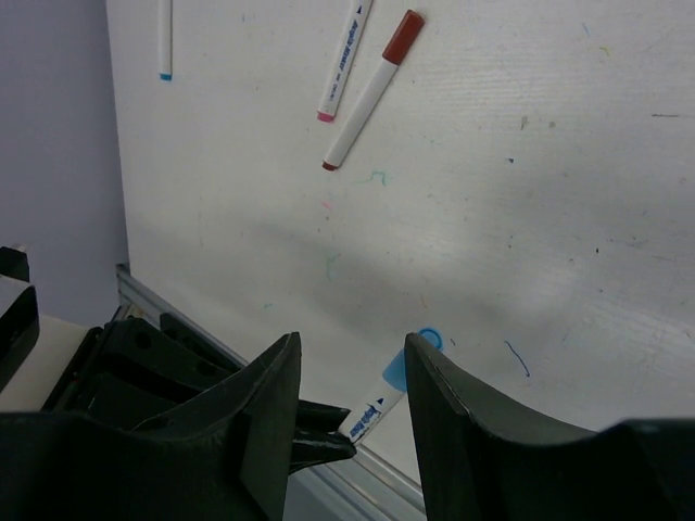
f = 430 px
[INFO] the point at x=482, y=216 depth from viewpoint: 25 centimeters
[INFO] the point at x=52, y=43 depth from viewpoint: 60 centimeters
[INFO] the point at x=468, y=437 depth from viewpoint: 7 centimeters
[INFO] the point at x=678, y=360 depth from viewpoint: 20 centimeters
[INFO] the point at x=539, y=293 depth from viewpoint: 24 centimeters
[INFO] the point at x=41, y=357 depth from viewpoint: 17 centimeters
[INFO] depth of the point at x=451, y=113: 26 centimeters
